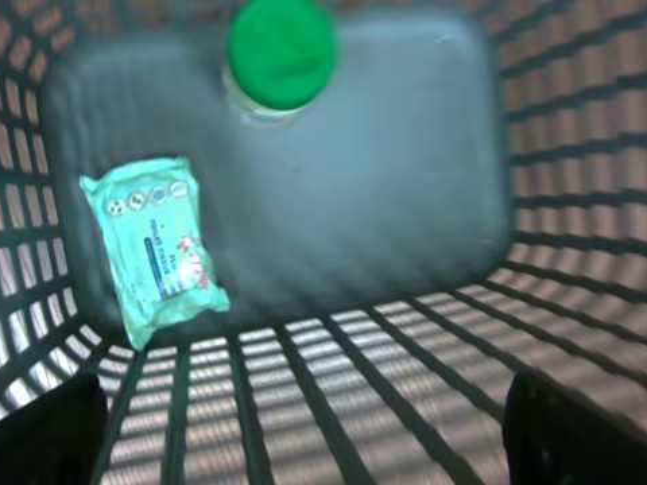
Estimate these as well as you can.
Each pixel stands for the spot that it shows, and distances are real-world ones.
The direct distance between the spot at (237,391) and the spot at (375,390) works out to 77 millimetres.
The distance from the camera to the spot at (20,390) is 207 millimetres.
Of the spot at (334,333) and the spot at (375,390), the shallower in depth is the spot at (375,390).
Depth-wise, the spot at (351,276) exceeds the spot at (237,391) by 123 millimetres.
